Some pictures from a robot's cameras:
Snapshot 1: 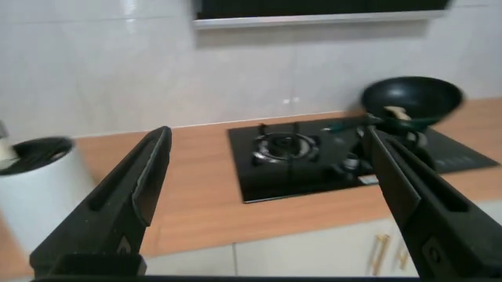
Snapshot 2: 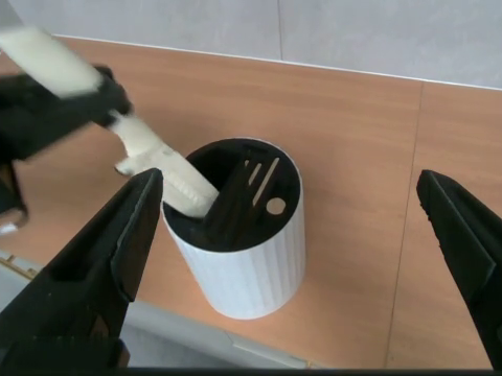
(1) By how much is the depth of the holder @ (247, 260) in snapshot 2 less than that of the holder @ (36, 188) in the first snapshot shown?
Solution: 3.5 inches
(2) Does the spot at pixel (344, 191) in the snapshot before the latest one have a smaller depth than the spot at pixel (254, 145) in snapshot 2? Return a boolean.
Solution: False
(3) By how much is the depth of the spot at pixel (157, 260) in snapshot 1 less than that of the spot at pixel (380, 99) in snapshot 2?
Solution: 7.2 inches
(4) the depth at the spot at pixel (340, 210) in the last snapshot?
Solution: 22.4 inches
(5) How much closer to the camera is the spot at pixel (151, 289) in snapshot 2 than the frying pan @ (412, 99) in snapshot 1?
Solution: 16.2 inches
